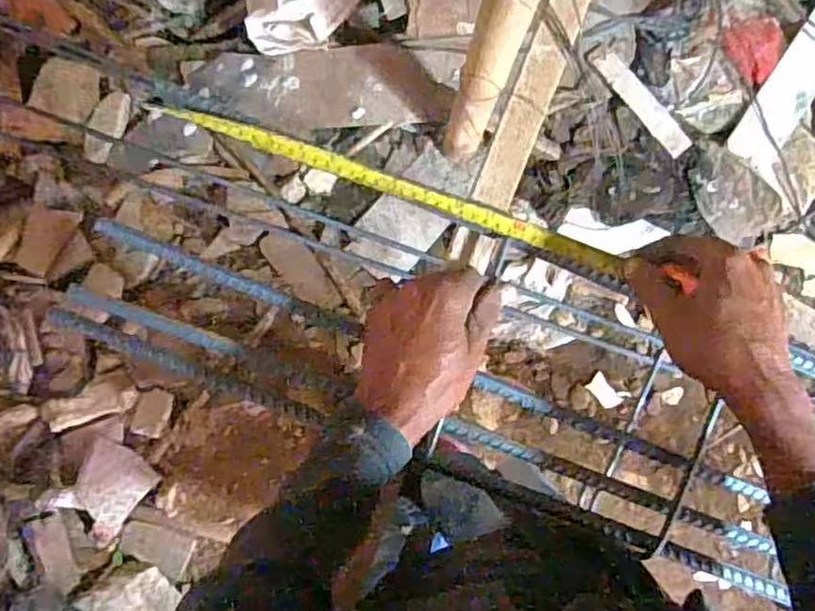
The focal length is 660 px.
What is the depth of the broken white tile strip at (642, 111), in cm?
132.2
